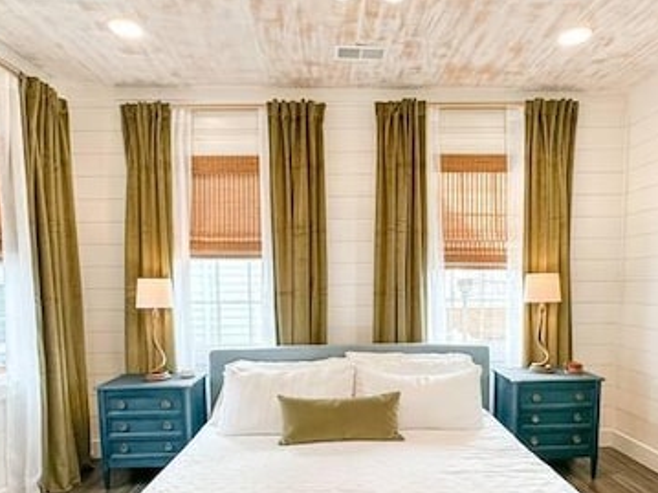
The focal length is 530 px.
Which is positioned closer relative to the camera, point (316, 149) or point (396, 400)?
point (396, 400)

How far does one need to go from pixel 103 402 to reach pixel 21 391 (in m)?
0.49

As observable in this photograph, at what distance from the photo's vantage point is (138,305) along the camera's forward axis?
3767 millimetres

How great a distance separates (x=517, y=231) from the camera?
4102 mm

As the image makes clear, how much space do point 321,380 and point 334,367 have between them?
0.15 meters

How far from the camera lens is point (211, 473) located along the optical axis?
2325 mm

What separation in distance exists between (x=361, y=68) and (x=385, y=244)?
1215 millimetres

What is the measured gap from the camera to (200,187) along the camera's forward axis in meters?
4.19

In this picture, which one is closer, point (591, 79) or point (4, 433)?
point (4, 433)

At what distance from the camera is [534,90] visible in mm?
4190

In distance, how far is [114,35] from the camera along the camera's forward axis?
11.2 ft

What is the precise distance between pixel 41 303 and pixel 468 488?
9.70 feet

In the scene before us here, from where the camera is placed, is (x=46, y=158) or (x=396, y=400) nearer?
(x=396, y=400)

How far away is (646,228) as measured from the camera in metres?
3.89

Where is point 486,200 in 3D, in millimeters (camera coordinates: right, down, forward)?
(1226, -334, 4146)

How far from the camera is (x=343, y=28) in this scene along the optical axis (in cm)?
326

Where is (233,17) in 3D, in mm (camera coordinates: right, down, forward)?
(-509, -1225, 3164)

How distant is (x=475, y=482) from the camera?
2115 mm

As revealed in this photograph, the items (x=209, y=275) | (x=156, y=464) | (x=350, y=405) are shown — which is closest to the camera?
(x=350, y=405)

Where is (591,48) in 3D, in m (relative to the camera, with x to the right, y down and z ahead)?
(1.66, -1.22, 3.49)

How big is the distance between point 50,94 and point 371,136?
2239 millimetres

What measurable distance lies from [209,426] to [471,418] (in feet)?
5.21

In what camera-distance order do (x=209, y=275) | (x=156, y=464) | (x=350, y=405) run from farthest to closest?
(x=209, y=275) > (x=156, y=464) > (x=350, y=405)
